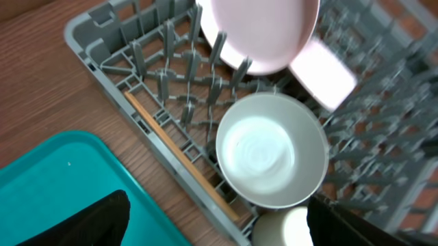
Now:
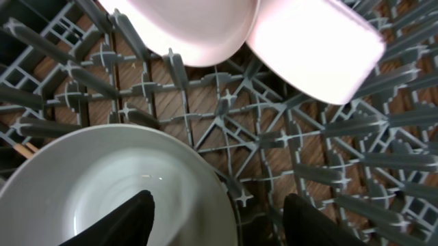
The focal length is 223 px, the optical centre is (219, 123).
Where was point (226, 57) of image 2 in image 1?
[274, 69]
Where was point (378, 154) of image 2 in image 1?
[345, 154]
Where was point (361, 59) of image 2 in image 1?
[344, 85]
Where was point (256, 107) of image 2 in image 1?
hidden
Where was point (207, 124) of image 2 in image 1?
hidden
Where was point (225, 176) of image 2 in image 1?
hidden
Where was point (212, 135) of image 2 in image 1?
hidden
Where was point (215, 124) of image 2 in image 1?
hidden
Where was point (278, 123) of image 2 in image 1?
hidden
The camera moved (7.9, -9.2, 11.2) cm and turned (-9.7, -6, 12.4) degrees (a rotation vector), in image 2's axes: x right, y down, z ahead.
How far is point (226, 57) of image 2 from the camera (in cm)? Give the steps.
In image 1: (274, 69)
Lens distortion: small
Without the rotation = (274, 69) rotated by (9.7, 6, -12.4) degrees = (285, 10)
Parallax in x = 285 - 226 = 59 px
Pixels from centre = 285 - 219 = 66 px
Depth = (focal length * move right - pixels from centre * move ahead) / parallax = (223 * 7.9 - 66 * 11.2) / 59 = (1761.7 - 739.2) / 59 = 1022.5 / 59 = 17.3 cm
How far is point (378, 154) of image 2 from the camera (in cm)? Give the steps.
In image 1: (345, 154)
Lens distortion: small
Without the rotation = (345, 154) rotated by (9.7, 6, -12.4) degrees = (378, 85)
Parallax in y = 85 - 154 = -69 px
Pixels from centre = 85 - 123 = -38 px
Depth = (focal length * move down - pixels from centre * move ahead) / parallax = (223 * (-9.2) - (-38) * 11.2) / (-69) = (-2051.6 - (-425.6)) / (-69) = -1626 / (-69) = 23.6 cm
